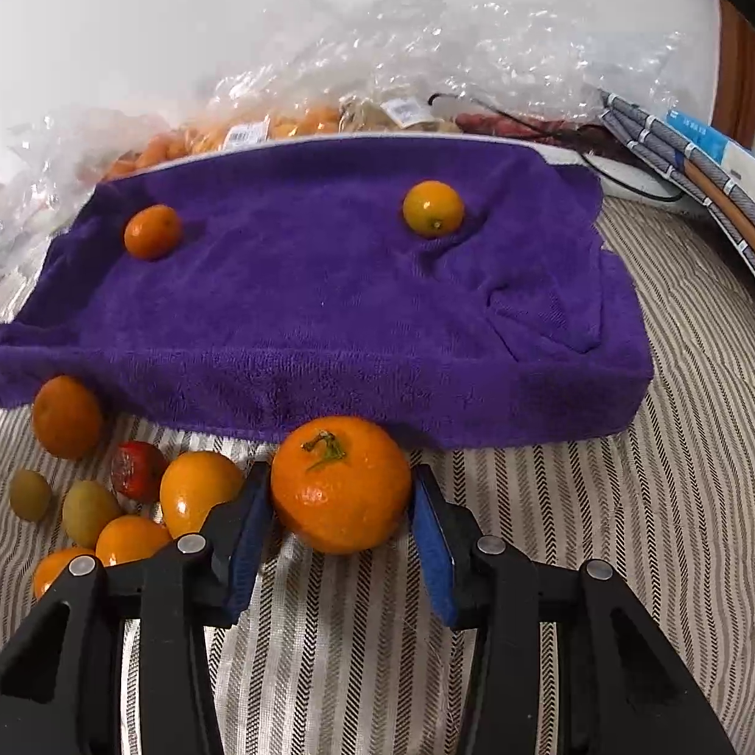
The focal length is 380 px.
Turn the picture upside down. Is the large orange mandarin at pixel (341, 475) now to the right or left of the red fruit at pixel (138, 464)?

left

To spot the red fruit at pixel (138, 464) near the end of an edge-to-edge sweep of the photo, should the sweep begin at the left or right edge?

right

